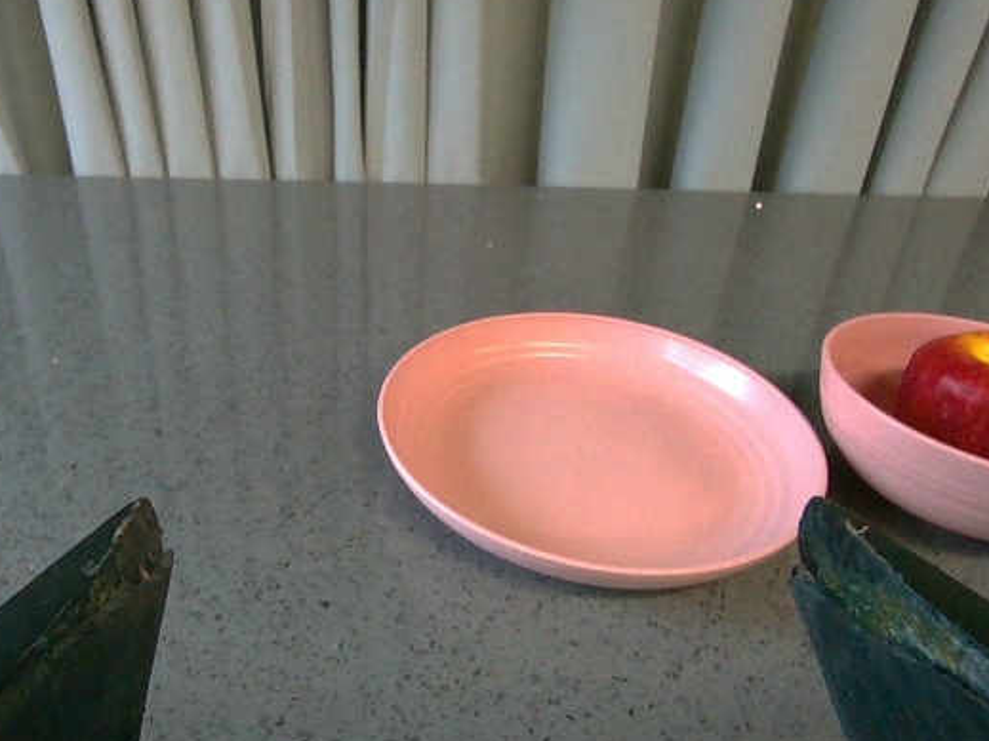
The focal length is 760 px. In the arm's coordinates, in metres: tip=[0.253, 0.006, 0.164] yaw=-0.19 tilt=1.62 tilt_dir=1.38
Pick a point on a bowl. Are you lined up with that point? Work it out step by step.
Bowl: at (894, 446)
Where the gripper would land if it went straight down: below the picture
Gap right in the picture ≈ 0.188 m
Gap up in the picture ≈ 0.161 m
Picture right, in the arm's axes = (cos(yaw), sin(yaw)) = (cos(-0.19), sin(-0.19)) = (0.982, -0.189)
Picture up, in the arm's axes = (-sin(yaw), cos(yaw)) = (0.189, 0.982)
Move = gap right × picture right + gap up × picture up = 0.188 × (0.982, -0.189) + 0.161 × (0.189, 0.982) = (0.215, 0.123) m
New position = tip + move = (0.253, 0.006) + (0.215, 0.123) = (0.468, 0.129) m
Length of the move = √(0.215² + 0.123²) = 0.248 m
Lined up (within 0.02 m)? 0.248 ≥ 0.02, so no
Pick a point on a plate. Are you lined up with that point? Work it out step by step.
Plate: at (597, 446)
Where the gripper would land if it went straight down: below the picture
Gap right in the picture ≈ 0.092 m
Gap up in the picture ≈ 0.219 m
Picture right, in the arm's axes = (cos(yaw), sin(yaw)) = (cos(-0.19), sin(-0.19)) = (0.982, -0.189)
Picture up, in the arm's axes = (-sin(yaw), cos(yaw)) = (0.189, 0.982)
Move = gap right × picture right + gap up × picture up = 0.092 × (0.982, -0.189) + 0.219 × (0.189, 0.982) = (0.132, 0.198) m
New position = tip + move = (0.253, 0.006) + (0.132, 0.198) = (0.385, 0.204) m
Length of the move = √(0.132² + 0.198²) = 0.238 m
Lined up (within 0.02 m)? 0.238 ≥ 0.02, so no
